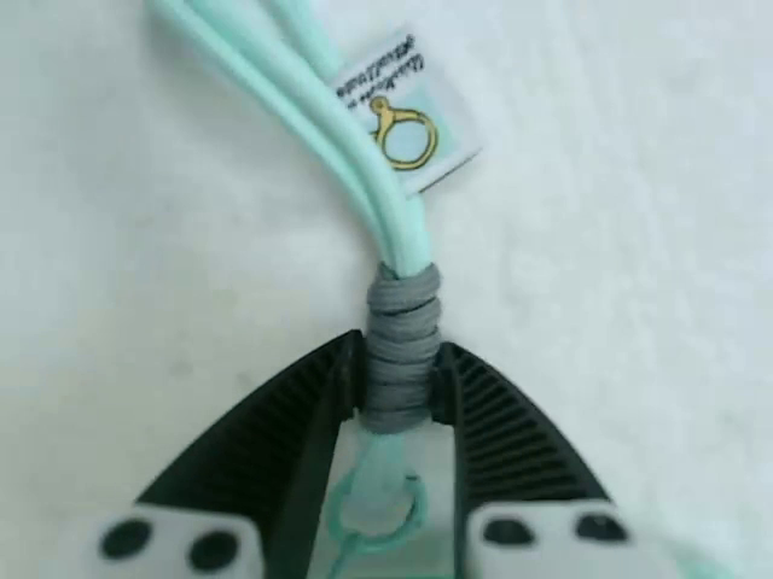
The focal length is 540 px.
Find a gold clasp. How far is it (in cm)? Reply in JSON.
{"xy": [405, 127], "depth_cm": 12.8}
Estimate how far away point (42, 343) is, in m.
0.143
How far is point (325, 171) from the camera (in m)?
0.131
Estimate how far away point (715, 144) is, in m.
0.128
